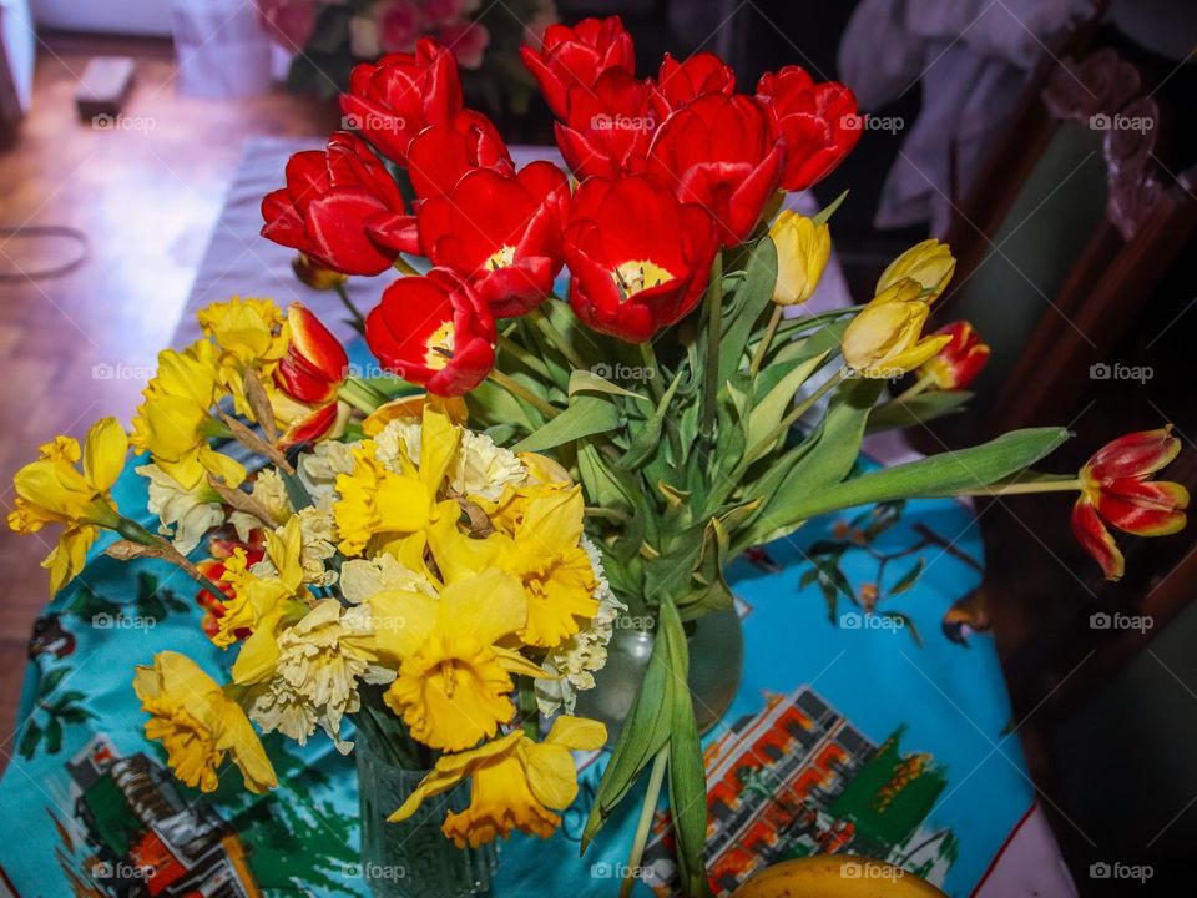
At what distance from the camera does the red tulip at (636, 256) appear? I'd say 57.1 centimetres.
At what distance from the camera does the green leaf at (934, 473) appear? I'd say 65.6 centimetres.
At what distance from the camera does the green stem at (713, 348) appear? I'd say 59.9 centimetres.
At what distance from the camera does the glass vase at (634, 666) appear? I'd say 73.7 centimetres.
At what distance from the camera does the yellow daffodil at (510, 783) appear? I'd say 56.0 centimetres.
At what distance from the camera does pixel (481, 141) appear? I'd say 58.3 centimetres.
